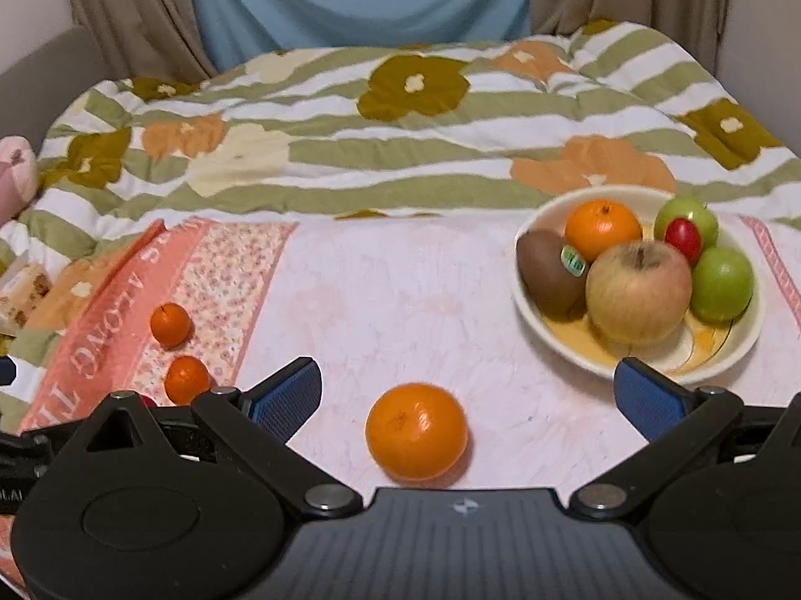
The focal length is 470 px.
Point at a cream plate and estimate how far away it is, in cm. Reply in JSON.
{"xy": [700, 351], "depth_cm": 29.6}
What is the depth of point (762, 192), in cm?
66.5
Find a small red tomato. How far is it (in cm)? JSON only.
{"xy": [683, 236], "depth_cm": 30.7}
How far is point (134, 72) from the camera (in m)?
1.250
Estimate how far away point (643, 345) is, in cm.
28.4
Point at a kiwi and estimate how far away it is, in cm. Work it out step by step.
Location: (551, 266)
Edge pixels: (527, 231), (576, 309)
Apparent size = sqrt((576 - 527)^2 + (309 - 231)^2) = 92 px
Physical size ≈ 6.6 cm
Depth = focal length * physical size / apparent size = 470 * 6.6 / 92 = 33.7 cm
